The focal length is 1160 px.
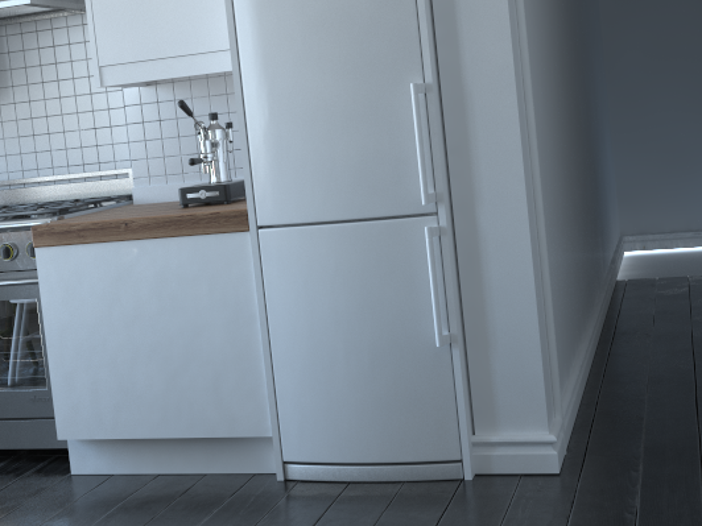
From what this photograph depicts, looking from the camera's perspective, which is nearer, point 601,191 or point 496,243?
point 496,243

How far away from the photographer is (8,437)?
4.22 meters

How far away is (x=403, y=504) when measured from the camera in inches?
135

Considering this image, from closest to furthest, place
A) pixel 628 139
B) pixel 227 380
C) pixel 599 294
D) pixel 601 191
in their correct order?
1. pixel 227 380
2. pixel 599 294
3. pixel 601 191
4. pixel 628 139

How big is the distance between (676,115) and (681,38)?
20.2 inches

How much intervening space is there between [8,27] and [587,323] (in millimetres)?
2781

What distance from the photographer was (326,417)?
3656 millimetres

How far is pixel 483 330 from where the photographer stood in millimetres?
3577

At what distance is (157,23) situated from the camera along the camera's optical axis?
13.0 ft

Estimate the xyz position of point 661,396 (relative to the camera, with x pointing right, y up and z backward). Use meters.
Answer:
(1.13, -0.48, -4.33)

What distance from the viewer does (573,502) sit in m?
3.33

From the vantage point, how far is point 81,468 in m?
4.02

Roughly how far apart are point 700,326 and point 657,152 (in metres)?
2.79

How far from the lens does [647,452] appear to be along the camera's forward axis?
12.1ft

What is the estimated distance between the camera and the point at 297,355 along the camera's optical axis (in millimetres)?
3659

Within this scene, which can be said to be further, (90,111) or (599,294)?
(599,294)

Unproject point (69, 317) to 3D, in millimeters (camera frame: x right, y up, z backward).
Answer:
(-947, -181, -3876)

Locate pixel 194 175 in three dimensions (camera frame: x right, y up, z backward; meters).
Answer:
(-0.60, 0.33, -4.43)

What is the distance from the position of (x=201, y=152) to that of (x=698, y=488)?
6.29 feet

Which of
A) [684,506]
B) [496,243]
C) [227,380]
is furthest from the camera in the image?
[227,380]

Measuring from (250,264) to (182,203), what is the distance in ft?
1.50

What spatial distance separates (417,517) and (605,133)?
4613 millimetres

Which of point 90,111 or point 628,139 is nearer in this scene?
point 90,111
